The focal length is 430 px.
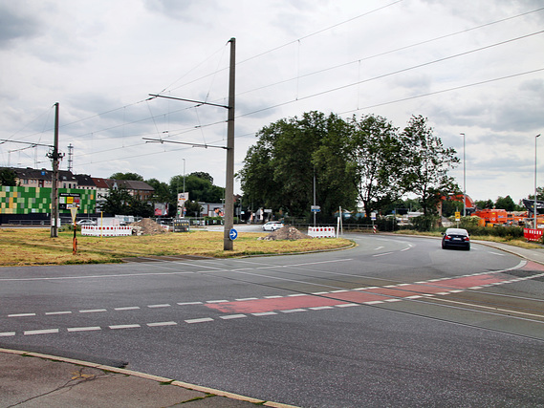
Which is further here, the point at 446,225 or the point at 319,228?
the point at 446,225

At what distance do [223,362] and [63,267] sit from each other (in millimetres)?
12946

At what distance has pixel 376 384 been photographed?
474 centimetres

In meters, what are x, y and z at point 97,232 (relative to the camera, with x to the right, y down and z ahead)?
(-17.89, 2.93, 43.52)

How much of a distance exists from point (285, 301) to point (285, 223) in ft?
199

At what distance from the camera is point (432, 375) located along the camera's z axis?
16.7ft

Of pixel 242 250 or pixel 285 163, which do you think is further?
pixel 285 163

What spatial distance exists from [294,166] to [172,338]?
5831cm

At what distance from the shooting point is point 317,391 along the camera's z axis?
4.51 metres

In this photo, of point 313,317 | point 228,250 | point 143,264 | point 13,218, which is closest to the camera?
point 313,317

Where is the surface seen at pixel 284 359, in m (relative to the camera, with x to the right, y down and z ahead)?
(0.16, 1.99, 5.50)

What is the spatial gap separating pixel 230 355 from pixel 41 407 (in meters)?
2.34

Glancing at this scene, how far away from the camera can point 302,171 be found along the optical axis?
213 ft

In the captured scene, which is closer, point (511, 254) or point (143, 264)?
point (143, 264)

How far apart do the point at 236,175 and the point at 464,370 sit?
69.1m

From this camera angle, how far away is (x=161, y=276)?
1378cm

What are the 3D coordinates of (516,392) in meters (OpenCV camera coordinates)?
(2.58, 1.99, 4.62)

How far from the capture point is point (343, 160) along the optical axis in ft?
197

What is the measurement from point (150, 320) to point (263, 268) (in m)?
9.33

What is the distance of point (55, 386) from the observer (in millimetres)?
4365

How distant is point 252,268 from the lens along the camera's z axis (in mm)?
17063

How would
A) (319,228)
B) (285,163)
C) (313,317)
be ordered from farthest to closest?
(285,163), (319,228), (313,317)

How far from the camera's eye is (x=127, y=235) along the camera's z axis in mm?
44626
